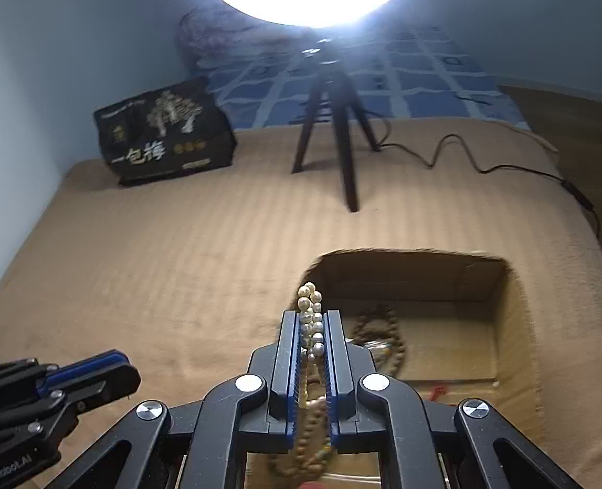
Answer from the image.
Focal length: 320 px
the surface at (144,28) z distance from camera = 78.6 centimetres.
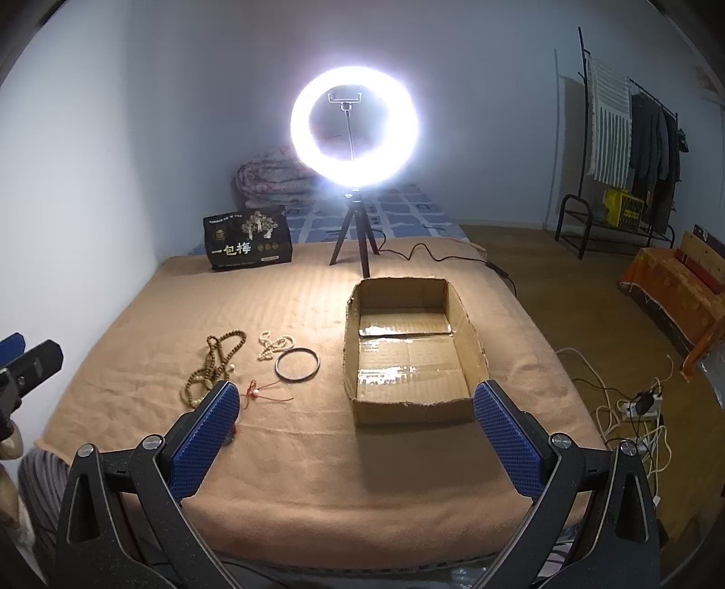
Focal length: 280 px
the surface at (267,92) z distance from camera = 134.1 centimetres.
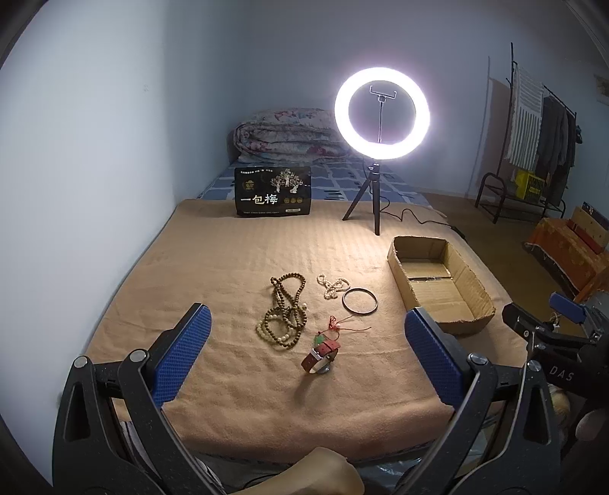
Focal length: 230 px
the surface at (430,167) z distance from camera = 186.0 centimetres.
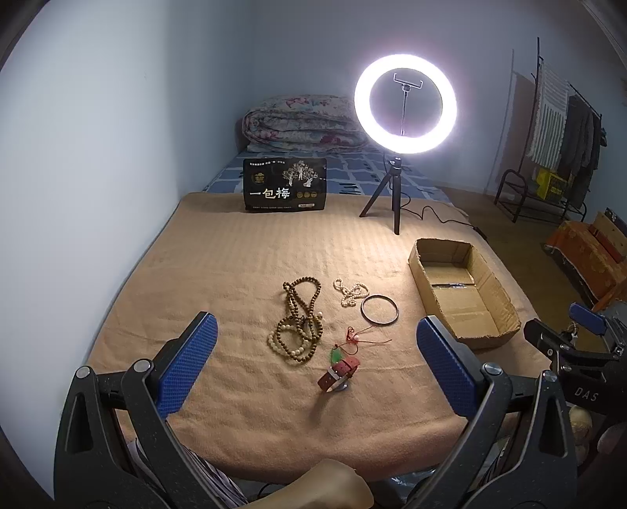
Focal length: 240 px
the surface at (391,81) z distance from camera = 45.4 centimetres.
